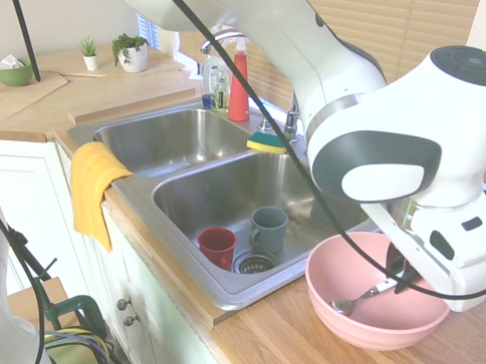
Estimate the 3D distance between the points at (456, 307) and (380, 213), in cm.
14.4
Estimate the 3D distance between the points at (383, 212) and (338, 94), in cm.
19.7
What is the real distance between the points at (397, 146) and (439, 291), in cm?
21.1
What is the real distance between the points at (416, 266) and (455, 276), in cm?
7.5
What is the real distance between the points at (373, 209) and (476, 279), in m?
0.161
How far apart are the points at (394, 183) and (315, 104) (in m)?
0.108
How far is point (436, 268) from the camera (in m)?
0.441
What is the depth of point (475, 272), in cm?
39.7
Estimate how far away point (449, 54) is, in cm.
32.4
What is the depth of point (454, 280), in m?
0.413
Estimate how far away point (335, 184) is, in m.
0.356
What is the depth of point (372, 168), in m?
0.339
